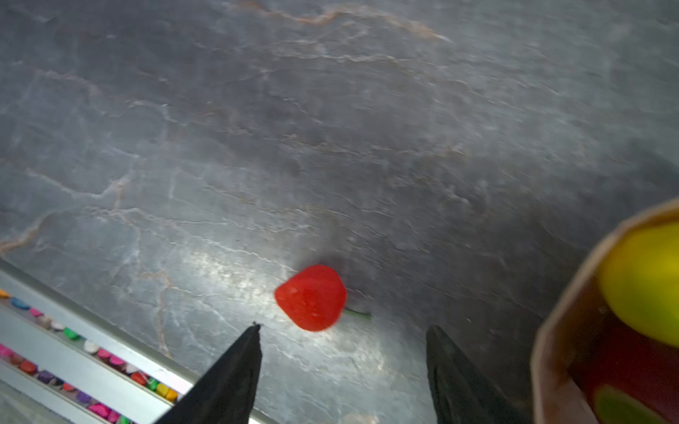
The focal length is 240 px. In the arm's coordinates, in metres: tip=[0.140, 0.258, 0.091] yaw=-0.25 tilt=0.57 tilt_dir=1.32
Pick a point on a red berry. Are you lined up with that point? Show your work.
Red berry: at (312, 295)
Where the gripper would land: (340, 302)
Gap right in the picture ≈ -0.017 m
Gap up in the picture ≈ 0.006 m
Picture right, in the arm's axes = (cos(yaw), sin(yaw)) = (cos(-0.25), sin(-0.25)) = (0.969, -0.247)
Picture up, in the arm's axes = (-sin(yaw), cos(yaw)) = (0.247, 0.969)
Move = gap right × picture right + gap up × picture up = -0.017 × (0.969, -0.247) + 0.006 × (0.247, 0.969) = (-0.015, 0.010) m
Target = tip + move = (0.140, 0.258) + (-0.015, 0.010) = (0.125, 0.268) m
Distance to move = √((-0.015)² + 0.010²) = 0.018 m
Lined up (within 0.02 m)? 0.018 < 0.02, so yes
